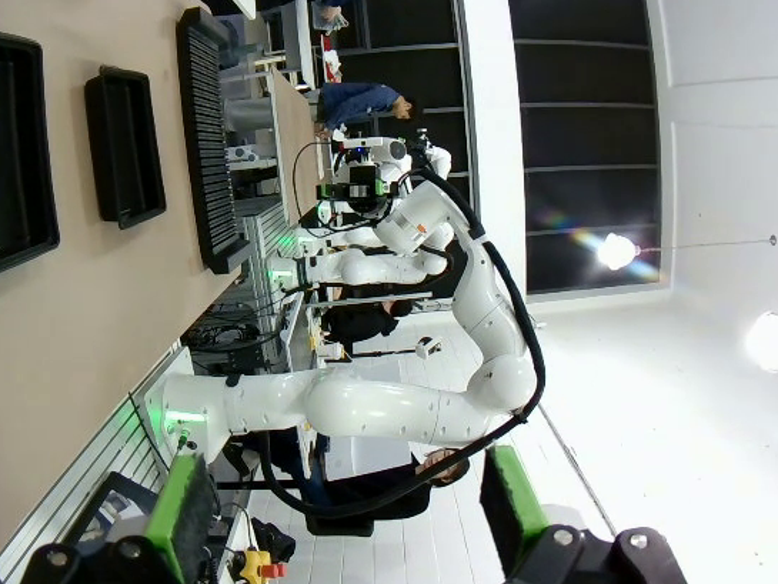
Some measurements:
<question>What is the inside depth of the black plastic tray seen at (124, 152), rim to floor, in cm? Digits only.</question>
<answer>2.6</answer>
